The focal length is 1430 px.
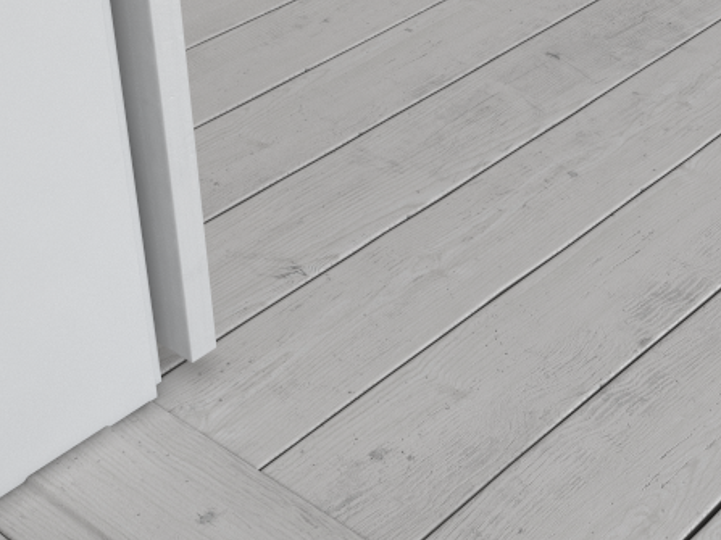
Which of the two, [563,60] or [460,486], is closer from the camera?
[460,486]

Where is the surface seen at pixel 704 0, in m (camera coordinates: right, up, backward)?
(0.51, 0.40, -2.13)

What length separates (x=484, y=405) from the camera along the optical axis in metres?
1.39

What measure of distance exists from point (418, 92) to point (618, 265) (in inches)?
18.0

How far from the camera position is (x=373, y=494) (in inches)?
51.1

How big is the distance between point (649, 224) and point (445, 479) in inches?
19.2

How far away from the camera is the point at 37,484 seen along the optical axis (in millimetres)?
1308

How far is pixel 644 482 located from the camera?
1.30m

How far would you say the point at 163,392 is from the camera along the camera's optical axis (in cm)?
142

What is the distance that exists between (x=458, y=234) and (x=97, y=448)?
510 millimetres

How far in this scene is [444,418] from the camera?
1380 millimetres

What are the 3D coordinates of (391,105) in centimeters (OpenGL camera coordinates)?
(4, 22, -189)

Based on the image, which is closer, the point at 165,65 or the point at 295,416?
the point at 165,65

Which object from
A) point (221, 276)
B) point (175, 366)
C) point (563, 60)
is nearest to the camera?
point (175, 366)

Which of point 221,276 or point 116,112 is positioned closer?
point 116,112

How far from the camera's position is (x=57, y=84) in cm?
117

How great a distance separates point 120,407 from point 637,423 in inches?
19.6

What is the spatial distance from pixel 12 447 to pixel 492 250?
23.3 inches

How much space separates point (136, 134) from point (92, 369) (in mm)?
222

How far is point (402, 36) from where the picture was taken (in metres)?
2.06

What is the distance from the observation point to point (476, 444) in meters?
1.35

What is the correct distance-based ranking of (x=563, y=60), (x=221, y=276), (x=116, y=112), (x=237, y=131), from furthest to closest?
(x=563, y=60) → (x=237, y=131) → (x=221, y=276) → (x=116, y=112)

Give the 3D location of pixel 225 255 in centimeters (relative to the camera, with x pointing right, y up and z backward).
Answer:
(-15, 2, -161)
